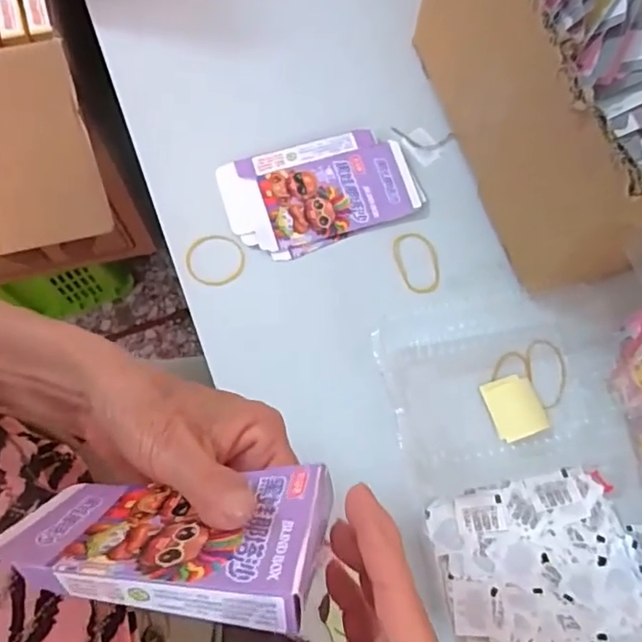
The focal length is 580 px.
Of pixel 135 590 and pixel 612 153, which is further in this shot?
pixel 612 153

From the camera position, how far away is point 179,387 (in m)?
0.27

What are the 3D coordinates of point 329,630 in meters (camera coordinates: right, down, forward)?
(0.006, 0.203, 0.377)

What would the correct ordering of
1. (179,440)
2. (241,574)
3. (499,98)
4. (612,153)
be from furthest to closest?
(499,98), (612,153), (179,440), (241,574)

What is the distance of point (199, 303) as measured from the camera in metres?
0.44

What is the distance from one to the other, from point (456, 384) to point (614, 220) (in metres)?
0.16

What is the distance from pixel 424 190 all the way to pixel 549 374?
0.18 metres

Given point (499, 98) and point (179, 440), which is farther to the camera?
point (499, 98)

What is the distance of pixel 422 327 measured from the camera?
439 mm

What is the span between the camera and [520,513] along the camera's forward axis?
39.2 cm

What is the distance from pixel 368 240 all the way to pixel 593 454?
0.23 meters

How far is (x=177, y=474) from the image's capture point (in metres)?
0.24

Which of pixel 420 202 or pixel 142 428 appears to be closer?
pixel 142 428

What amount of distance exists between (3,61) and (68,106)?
61 mm

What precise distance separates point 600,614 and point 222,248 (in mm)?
355

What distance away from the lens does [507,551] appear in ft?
1.25

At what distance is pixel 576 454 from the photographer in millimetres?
407

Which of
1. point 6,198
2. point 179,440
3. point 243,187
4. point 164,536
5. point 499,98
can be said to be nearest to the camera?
point 164,536

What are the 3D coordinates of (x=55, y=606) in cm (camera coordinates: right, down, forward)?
(-12.5, 13.5, 27.0)

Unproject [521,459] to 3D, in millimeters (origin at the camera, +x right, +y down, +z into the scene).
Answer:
(142, 98, 408)

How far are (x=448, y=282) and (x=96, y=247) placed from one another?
65.0cm

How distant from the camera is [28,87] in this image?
1.730 feet

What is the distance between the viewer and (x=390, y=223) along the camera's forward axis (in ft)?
1.52
